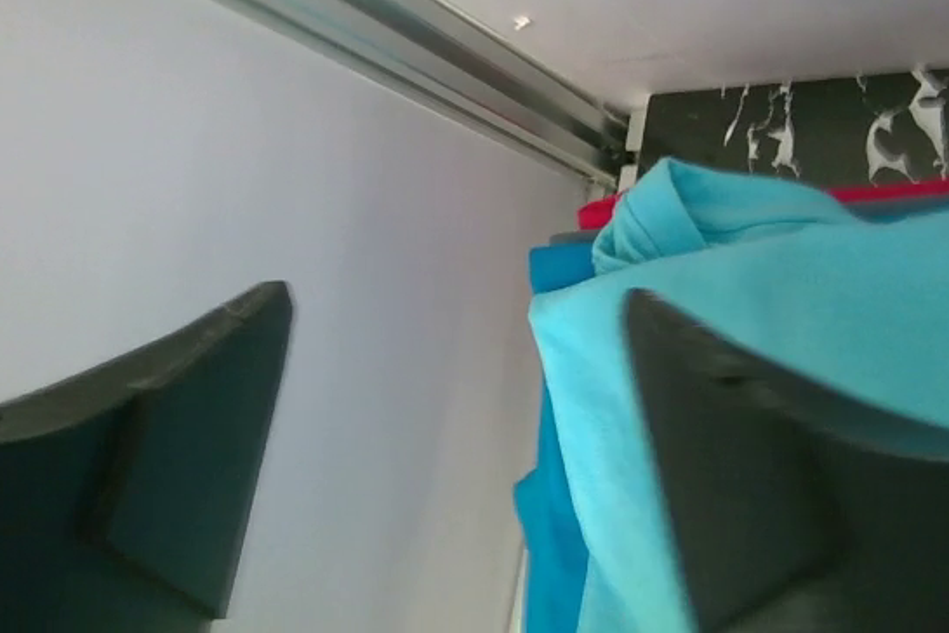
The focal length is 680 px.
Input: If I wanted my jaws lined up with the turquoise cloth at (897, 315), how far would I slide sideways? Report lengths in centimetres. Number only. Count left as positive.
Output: -11
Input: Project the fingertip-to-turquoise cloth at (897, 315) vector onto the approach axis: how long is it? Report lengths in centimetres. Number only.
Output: 1
